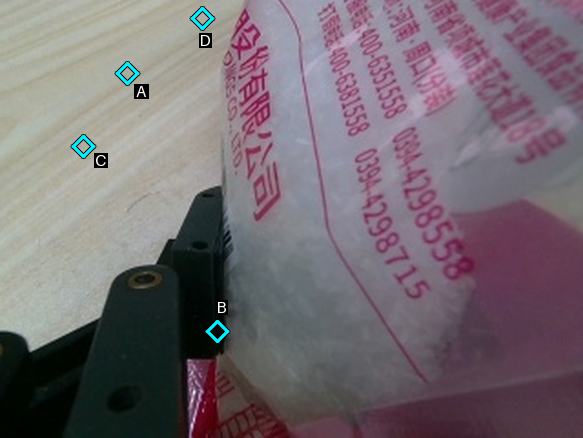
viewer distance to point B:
8.4 centimeters
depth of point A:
15.4 centimeters
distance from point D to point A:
4.8 centimeters
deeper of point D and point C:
Point D
